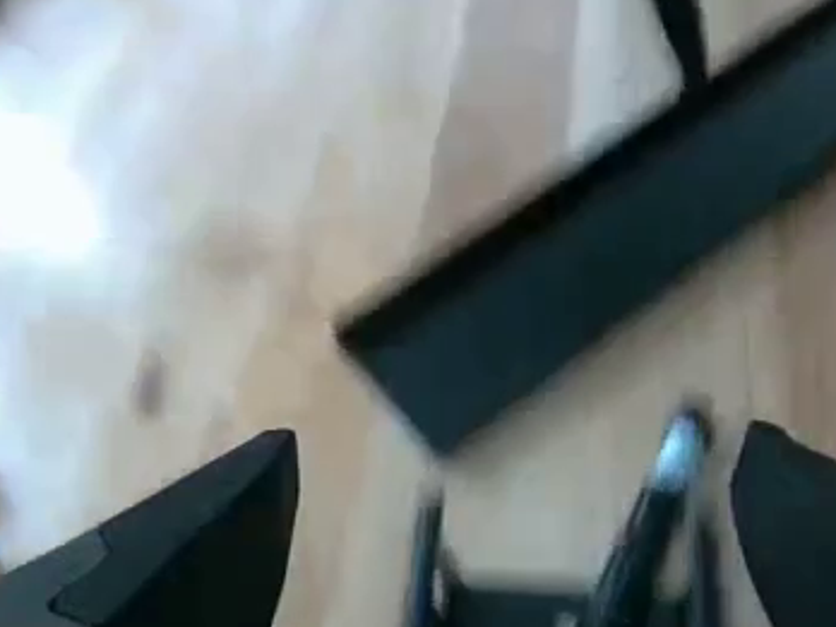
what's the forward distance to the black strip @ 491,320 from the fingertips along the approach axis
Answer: Ignoring sideways offset, the black strip @ 491,320 is ahead of the fingertips along the gripper's axis by 4.5 inches.
